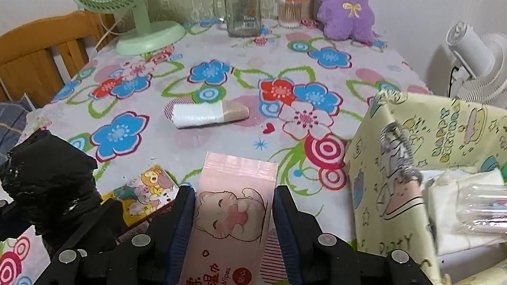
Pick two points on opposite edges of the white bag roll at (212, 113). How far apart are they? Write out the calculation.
Real span ~ 9.4 cm
Edges: (171, 117), (248, 110)
Span in pixels = sqrt((248 - 171)**2 + (117 - 110)**2) = 77 px
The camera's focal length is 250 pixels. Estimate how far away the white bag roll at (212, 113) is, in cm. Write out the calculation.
Depth = focal length * real span / span in pixels = 250 * 9.4 / 77 = 30.5 cm
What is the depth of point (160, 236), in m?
0.08
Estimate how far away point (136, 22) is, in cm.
50.9
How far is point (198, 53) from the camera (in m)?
0.47
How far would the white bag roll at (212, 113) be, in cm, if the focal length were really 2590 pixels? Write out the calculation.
Depth = focal length * real span / span in pixels = 2590 * 9.4 / 77 = 316.2 cm
